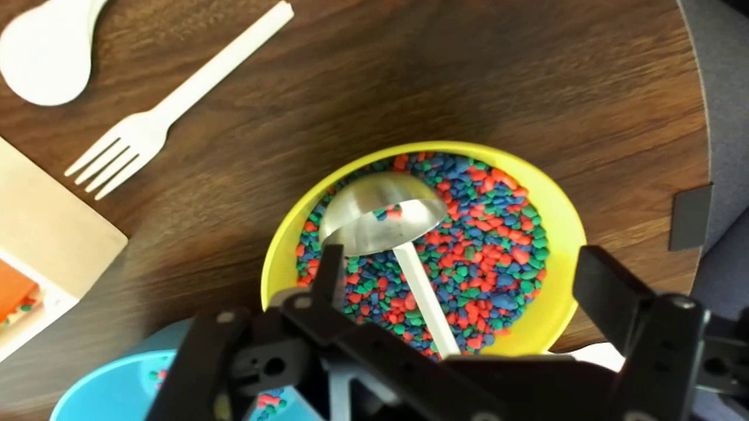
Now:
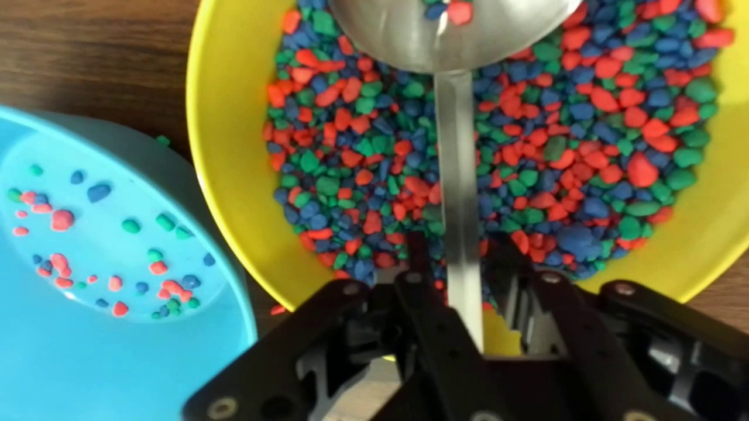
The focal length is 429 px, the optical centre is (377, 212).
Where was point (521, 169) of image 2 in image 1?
[456, 267]
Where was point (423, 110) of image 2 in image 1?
[387, 258]
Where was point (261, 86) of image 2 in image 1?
[294, 282]
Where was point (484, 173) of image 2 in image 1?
[436, 275]
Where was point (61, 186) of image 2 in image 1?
hidden
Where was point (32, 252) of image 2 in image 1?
hidden
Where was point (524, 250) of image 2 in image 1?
[476, 313]
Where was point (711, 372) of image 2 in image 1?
on the gripper
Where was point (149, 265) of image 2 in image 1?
hidden
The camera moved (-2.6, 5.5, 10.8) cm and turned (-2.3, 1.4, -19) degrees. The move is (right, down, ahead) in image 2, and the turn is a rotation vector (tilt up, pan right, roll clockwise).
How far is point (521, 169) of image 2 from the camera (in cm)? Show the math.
In image 1: (456, 267)
Lens distortion: small
Corrected for the turn = (456, 267) rotated by (2.3, -1.4, 19) degrees = (426, 270)
Disparity in y = 270 − 169 = 101 px
Pixels from centre = 270 − 212 = 58 px
Depth = (focal length × move down − pixels from centre × move ahead) / disparity = (429 × 5.5 − 58 × 10.8) / 101 = (2359.5 − 626.4) / 101 = 1733.1 / 101 = 17.2 cm
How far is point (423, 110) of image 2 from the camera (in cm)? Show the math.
In image 1: (387, 258)
Lens distortion: small
Corrected for the turn = (387, 258) rotated by (2.3, -1.4, 19) degrees = (364, 240)
Disparity in y = 240 − 110 = 130 px
Pixels from centre = 240 − 212 = 28 px
Depth = (focal length × move down − pixels from centre × move ahead) / disparity = (429 × 5.5 − 28 × 10.8) / 130 = (2359.5 − 302.4) / 130 = 2057.1 / 130 = 15.8 cm
